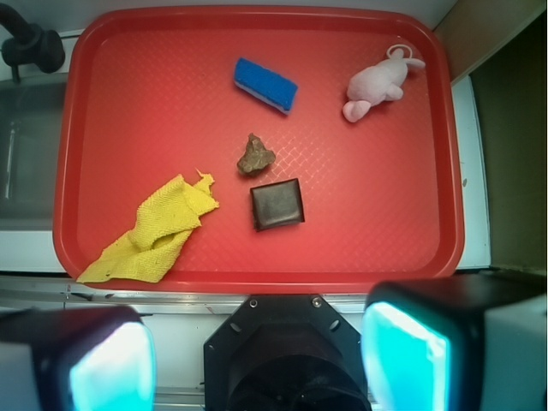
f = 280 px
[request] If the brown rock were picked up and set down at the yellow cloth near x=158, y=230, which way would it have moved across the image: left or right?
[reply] left
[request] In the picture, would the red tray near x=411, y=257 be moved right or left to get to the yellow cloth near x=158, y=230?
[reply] left
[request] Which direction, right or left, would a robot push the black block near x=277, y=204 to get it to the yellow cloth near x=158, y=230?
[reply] left
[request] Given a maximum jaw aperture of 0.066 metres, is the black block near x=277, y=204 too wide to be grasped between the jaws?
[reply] no
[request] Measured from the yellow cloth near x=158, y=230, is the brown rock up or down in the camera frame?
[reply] up
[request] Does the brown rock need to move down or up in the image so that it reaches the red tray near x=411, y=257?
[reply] down
